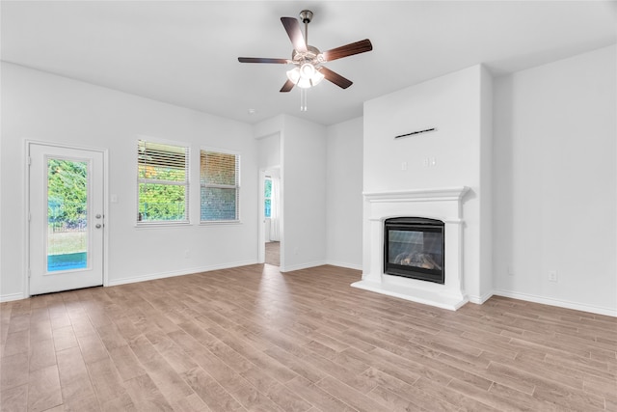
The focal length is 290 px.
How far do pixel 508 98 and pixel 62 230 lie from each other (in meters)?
6.28

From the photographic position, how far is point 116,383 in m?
1.90

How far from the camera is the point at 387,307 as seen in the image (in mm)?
3389

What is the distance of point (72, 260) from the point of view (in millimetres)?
4059

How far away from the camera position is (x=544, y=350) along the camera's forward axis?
92.0 inches

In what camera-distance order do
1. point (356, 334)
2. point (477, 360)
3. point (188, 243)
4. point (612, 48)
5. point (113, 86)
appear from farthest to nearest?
point (188, 243)
point (113, 86)
point (612, 48)
point (356, 334)
point (477, 360)

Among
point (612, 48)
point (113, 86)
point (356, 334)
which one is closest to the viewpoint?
point (356, 334)

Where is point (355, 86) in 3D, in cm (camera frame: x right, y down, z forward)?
(68, -173, 418)

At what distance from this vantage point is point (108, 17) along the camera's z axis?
2705 mm

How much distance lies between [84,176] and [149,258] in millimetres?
1534

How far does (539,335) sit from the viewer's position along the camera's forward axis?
2.62 m

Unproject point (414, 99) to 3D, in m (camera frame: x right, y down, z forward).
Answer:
(1.51, -1.52, 4.14)

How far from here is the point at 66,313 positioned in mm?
3203

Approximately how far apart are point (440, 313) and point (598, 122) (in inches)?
108

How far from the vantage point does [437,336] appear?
260cm

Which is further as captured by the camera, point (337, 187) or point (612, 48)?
point (337, 187)

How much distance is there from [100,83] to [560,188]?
6.20 meters

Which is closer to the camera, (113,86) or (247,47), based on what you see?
(247,47)

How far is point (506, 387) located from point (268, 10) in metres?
3.42

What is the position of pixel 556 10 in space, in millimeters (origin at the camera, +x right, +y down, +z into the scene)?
(2223, -1753, 2588)

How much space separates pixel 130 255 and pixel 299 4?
13.8 ft

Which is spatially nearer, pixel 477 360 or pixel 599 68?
pixel 477 360

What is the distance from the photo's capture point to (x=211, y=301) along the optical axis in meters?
3.60
